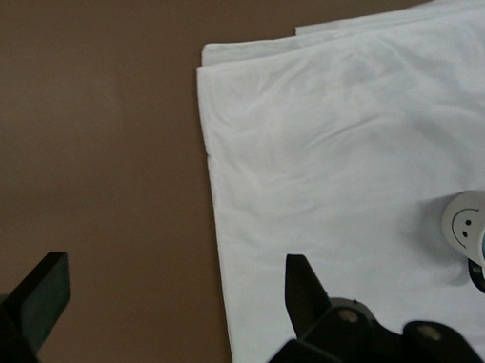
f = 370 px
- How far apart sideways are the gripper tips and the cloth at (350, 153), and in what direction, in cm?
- 20.8 centimetres right
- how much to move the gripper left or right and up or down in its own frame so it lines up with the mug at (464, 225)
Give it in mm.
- 330 millimetres right and 68 millimetres down
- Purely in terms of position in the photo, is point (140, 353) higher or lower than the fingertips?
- Lower
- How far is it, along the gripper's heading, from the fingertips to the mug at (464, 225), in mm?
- Approx. 275 millimetres
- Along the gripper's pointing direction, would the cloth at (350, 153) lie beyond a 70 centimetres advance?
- No
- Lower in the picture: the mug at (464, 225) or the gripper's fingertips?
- The gripper's fingertips
